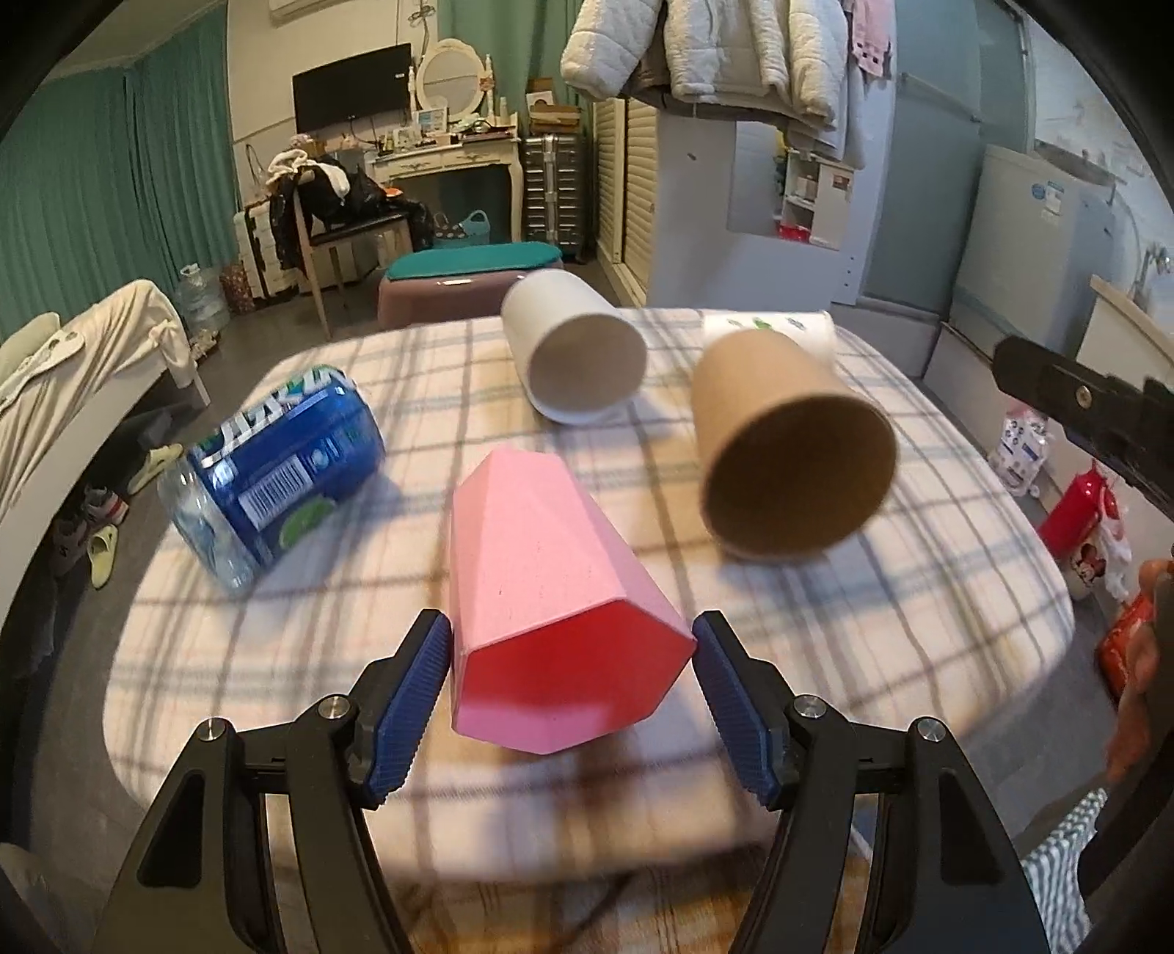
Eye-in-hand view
**Question:** Is the teal cushion near 438,263 farther from the camera than the plain white cup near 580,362? Answer farther if so, closer if not.
**Answer:** Farther.

**Question:** If the gripper fingers can only open to 4 inches, is the plain white cup too wide to fit between them?
**Answer:** No.

**Question:** In the picture, is the plain white cup further left or further right than the blue-labelled bottle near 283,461?
**Answer:** Right.

**Question:** would the blue-labelled bottle travel farther from the camera or closer to it on its way to the teal cushion near 438,263?
**Answer:** Farther.

